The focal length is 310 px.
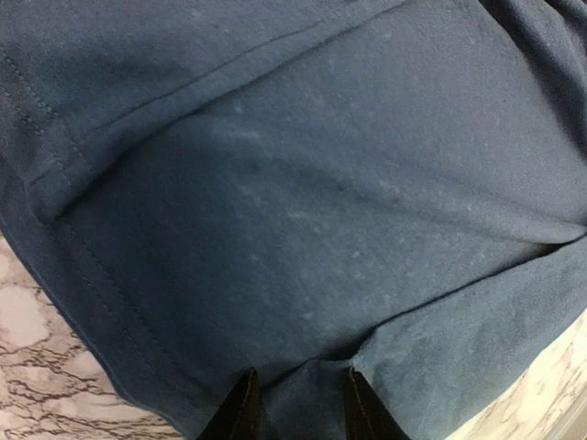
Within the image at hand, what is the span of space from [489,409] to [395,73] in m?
0.209

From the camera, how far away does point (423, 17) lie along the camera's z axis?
9.6 cm

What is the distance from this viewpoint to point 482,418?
0.512 ft

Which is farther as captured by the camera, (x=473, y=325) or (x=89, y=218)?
(x=473, y=325)

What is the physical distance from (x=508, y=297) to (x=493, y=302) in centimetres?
1.2

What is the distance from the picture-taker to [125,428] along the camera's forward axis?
0.084 meters

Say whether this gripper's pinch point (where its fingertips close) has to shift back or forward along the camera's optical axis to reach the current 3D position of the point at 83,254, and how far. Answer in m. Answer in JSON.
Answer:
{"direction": "back", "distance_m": 0.020}

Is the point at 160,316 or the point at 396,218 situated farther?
the point at 396,218

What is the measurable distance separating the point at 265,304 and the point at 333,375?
0.037m

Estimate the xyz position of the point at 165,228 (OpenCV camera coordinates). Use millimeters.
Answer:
(-37, 1, 80)

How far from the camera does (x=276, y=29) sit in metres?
0.080

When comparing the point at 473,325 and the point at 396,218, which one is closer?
the point at 396,218

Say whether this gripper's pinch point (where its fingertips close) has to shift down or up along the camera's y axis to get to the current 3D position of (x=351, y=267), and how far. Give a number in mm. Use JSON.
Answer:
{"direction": "up", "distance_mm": 40}

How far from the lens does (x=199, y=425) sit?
9.2cm

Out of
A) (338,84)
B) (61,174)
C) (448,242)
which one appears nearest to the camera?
(61,174)

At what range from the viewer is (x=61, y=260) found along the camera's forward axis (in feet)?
0.229

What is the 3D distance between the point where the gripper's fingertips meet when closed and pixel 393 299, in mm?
46

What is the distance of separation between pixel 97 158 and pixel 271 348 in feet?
0.252

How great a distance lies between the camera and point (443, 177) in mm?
108

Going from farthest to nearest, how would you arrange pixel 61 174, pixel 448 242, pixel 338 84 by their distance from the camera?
pixel 448 242
pixel 338 84
pixel 61 174

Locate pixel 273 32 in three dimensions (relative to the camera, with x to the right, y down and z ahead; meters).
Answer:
(-0.008, -0.058, 0.080)

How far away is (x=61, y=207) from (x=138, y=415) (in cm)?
7.5

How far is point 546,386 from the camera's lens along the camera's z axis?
19.1 cm

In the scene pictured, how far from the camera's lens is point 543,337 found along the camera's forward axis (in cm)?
13.0

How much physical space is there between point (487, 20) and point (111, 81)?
158 mm

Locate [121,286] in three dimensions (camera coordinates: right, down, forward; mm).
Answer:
(-51, 17, 78)

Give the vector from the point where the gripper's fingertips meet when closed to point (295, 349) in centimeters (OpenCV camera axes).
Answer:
(-0.2, -1.2, 0.5)
